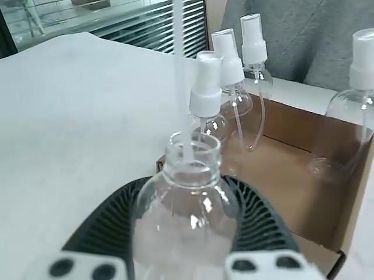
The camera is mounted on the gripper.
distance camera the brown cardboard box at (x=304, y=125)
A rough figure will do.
The depth is 30 cm.
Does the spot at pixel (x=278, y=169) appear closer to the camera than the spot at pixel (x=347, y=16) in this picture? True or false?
True
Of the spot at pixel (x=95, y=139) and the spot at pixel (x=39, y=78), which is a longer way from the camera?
I'd go with the spot at pixel (x=39, y=78).
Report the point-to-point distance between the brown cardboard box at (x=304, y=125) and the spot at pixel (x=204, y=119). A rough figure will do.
Around 17 cm, point to point.
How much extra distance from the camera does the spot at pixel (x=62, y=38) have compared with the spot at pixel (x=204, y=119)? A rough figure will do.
46 cm behind.
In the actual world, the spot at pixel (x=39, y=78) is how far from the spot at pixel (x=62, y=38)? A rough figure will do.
Estimated: 22 cm.
